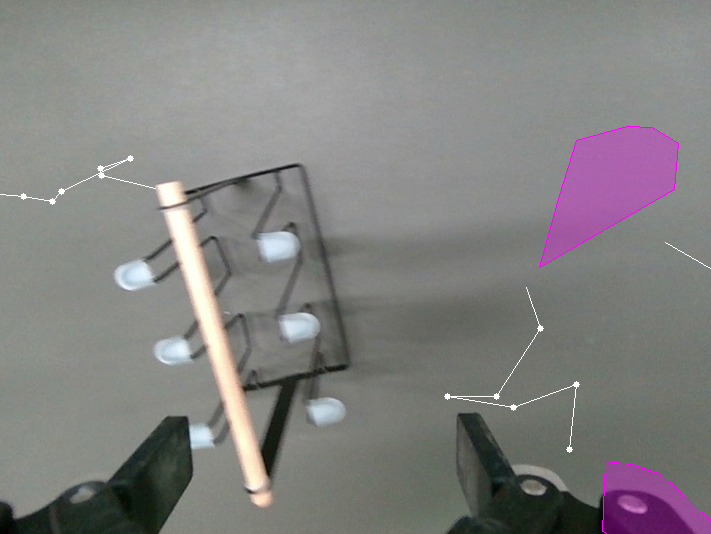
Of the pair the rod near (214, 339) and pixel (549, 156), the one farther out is pixel (549, 156).
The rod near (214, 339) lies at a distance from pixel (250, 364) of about 24.8 cm.
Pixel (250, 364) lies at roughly 50.2 cm from the camera.
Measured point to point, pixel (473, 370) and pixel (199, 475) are 34.1 cm apart.
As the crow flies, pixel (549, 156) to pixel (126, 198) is 42.0 cm.
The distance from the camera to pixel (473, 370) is 50.5 cm.
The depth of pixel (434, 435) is 52.6 cm.
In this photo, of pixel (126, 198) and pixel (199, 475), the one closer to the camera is pixel (126, 198).
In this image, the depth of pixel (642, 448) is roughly 53.2 cm.
